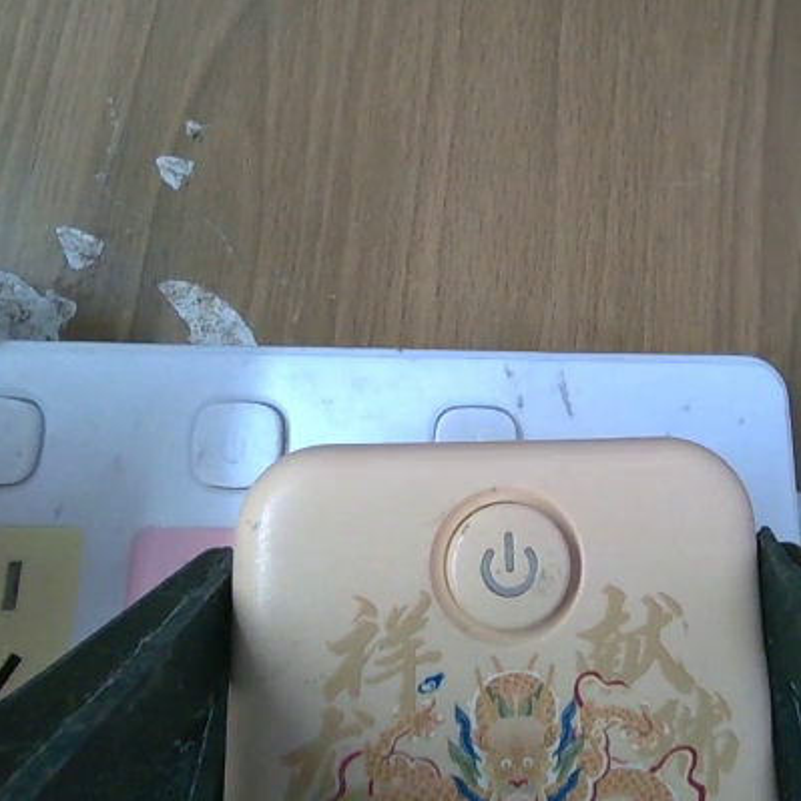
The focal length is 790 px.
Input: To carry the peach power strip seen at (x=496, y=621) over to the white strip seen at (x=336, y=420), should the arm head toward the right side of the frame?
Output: no
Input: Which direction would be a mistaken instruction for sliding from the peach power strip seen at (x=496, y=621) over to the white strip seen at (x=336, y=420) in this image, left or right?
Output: right
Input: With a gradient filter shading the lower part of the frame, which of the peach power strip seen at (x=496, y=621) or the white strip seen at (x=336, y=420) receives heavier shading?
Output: the peach power strip
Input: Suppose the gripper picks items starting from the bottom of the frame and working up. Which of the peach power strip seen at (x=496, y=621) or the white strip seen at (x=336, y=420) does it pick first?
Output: the peach power strip
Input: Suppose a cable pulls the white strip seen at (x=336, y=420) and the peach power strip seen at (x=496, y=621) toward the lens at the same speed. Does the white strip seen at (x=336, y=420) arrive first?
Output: no
